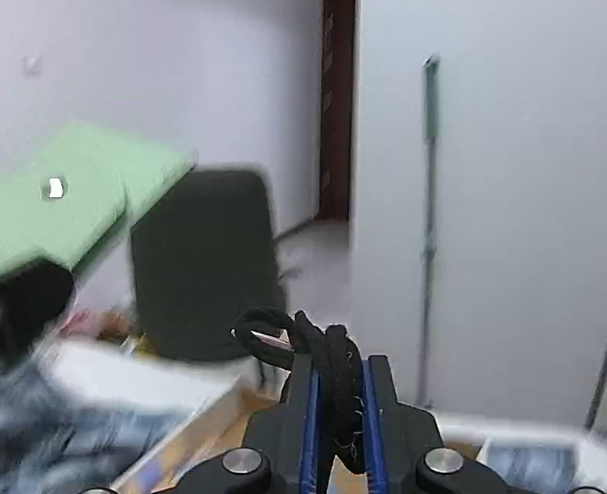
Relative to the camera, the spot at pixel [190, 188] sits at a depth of 42.2 inches.
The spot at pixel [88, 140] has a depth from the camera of 6.5 inches.
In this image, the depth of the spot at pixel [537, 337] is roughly 51.4 inches.
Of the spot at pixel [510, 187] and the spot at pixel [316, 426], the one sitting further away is the spot at pixel [510, 187].
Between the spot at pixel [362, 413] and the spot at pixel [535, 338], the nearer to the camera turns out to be the spot at pixel [362, 413].
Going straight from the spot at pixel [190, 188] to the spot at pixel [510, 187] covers 33.7 inches.
